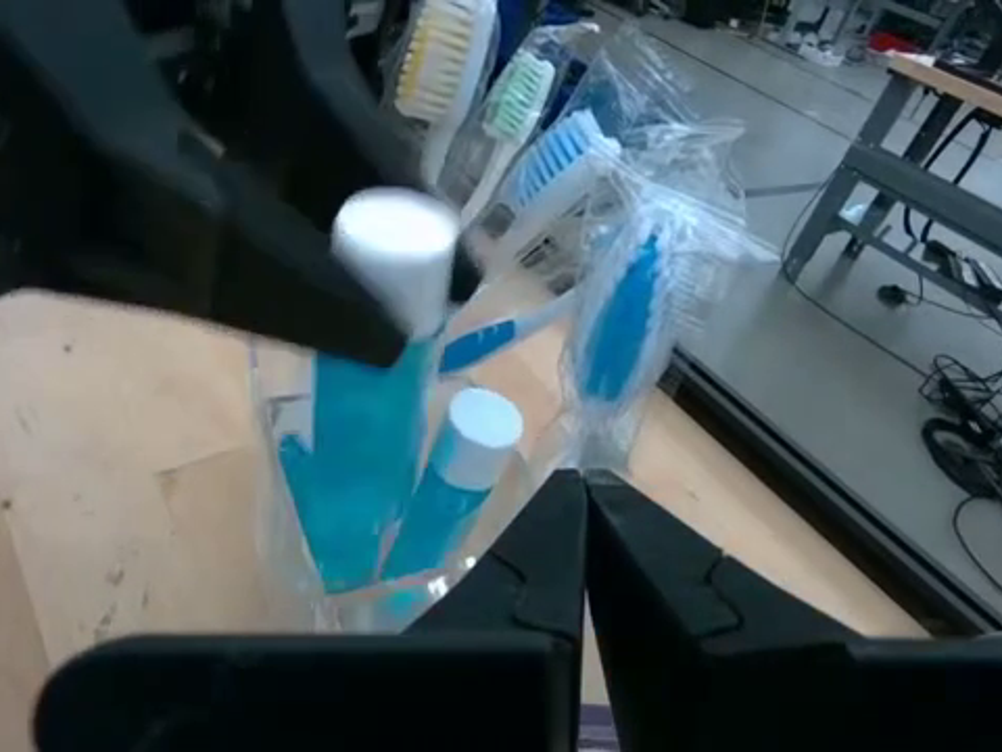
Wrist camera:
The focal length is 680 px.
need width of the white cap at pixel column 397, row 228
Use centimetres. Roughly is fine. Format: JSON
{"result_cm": 3}
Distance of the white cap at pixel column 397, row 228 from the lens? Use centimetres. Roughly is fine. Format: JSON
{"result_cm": 13}
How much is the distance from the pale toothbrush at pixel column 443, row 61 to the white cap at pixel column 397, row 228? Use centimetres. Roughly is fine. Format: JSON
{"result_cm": 5}
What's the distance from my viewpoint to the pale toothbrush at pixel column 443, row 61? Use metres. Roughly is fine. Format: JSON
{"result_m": 0.15}
